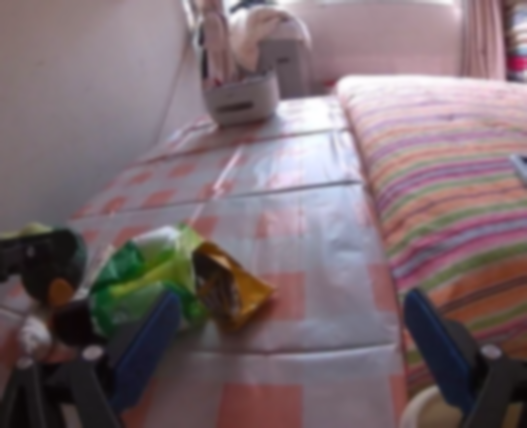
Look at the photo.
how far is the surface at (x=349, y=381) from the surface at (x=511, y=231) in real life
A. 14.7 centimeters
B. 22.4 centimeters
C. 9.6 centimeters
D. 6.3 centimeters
B.
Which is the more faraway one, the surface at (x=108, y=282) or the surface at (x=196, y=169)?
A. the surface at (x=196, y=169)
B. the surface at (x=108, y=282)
A.
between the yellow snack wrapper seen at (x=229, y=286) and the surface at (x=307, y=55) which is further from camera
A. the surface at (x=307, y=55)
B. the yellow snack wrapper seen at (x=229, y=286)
A.
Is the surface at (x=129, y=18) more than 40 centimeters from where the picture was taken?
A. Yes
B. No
A.
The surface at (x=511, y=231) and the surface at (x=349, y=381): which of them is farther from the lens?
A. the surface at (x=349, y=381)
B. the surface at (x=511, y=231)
B.
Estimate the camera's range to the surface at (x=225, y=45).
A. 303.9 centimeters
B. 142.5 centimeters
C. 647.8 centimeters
B.
